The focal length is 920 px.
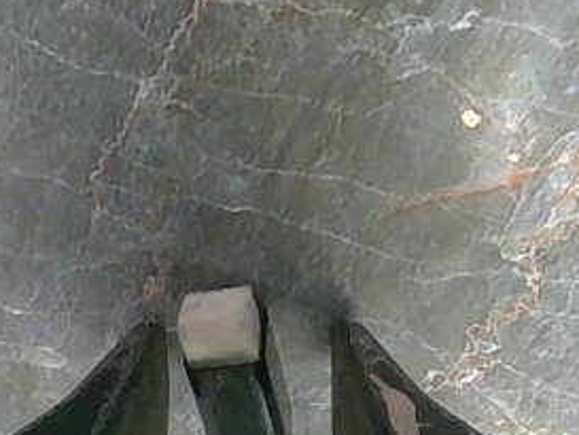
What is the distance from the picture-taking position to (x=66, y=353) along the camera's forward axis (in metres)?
0.153

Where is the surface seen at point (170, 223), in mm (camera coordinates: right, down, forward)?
(-18, 1, 138)

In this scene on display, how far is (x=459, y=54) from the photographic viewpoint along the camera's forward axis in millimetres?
122

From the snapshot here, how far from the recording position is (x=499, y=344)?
0.491ft

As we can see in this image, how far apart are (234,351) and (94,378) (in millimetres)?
29

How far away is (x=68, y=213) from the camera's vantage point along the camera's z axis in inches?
5.39

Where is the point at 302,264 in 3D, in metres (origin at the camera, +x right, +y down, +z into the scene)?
(0.002, 0.007, 0.142)

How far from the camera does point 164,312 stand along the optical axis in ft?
0.485

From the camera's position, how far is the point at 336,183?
0.133 meters

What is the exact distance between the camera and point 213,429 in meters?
0.146

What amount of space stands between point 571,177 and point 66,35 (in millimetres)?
73

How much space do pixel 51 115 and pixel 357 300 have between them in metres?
0.055

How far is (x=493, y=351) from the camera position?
5.93 inches

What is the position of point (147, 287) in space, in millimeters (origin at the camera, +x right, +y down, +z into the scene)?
(-23, 11, 145)

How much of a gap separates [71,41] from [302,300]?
54mm

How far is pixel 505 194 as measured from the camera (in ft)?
0.440
